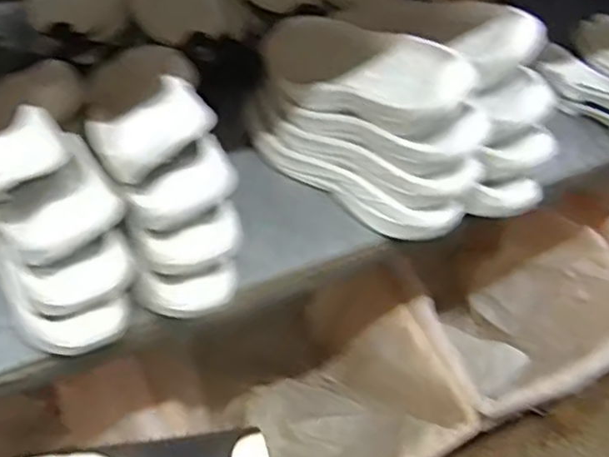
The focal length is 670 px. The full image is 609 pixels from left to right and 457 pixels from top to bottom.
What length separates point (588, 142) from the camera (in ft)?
3.06

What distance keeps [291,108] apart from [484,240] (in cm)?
93.7

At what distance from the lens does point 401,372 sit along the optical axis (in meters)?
1.17

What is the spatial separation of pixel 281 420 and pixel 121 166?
864 millimetres

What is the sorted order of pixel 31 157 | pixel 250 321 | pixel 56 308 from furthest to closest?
pixel 250 321 → pixel 56 308 → pixel 31 157

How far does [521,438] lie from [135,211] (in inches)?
55.42

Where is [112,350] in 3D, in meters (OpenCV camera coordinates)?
(-0.176, 0.112, 0.604)

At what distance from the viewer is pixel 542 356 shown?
1.39 metres

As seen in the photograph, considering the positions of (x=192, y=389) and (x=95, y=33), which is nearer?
(x=95, y=33)

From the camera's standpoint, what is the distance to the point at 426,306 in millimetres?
1178

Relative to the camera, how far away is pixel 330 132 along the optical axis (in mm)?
711

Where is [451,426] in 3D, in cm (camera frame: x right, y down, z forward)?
(24.1, 32.4, 109.4)

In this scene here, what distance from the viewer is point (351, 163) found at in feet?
2.36

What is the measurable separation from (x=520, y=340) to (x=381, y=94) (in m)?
0.95

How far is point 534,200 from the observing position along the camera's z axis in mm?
737

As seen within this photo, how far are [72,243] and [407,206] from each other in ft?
1.12

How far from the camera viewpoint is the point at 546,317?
1400mm

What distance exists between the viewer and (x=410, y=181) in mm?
667

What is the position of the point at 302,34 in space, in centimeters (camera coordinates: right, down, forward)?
(-0.3, -22.6, 77.9)

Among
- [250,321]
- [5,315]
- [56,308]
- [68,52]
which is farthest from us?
[250,321]

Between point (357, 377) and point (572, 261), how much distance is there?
509 millimetres

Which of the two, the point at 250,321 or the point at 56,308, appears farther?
the point at 250,321

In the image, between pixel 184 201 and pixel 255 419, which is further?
pixel 255 419
